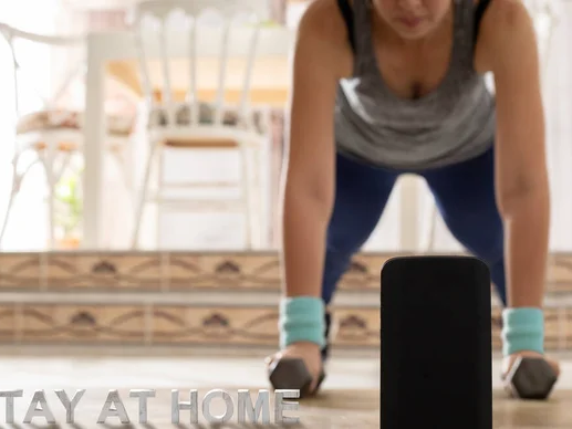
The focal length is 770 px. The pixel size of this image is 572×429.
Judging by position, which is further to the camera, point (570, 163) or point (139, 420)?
point (570, 163)

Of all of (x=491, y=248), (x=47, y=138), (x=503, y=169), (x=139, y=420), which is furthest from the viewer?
(x=47, y=138)

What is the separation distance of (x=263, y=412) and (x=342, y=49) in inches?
18.6

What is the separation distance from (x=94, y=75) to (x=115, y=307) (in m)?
0.77

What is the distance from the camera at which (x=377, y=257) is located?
1.97 m

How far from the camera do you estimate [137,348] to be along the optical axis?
1956 mm

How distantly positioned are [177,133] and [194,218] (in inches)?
85.3

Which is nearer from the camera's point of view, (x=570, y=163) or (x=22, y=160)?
(x=570, y=163)

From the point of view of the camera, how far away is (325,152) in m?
0.88

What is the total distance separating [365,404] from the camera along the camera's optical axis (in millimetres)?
753

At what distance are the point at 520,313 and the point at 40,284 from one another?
4.98ft

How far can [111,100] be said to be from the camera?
16.9 ft

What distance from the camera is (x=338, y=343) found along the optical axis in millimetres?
1923

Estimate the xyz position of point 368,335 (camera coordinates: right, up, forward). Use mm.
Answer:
(208, -303, 1923)

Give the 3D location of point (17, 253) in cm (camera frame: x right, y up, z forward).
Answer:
(-72, -11, 207)

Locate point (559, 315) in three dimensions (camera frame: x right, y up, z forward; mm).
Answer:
(684, -253, 1922)

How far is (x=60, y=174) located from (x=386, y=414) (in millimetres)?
2758

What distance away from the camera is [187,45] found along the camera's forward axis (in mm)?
2387

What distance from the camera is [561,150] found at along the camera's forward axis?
12.5ft

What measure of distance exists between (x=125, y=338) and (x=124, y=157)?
1513mm

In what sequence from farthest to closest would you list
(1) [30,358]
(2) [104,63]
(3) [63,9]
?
(3) [63,9], (2) [104,63], (1) [30,358]

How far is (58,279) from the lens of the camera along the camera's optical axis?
2.05 m
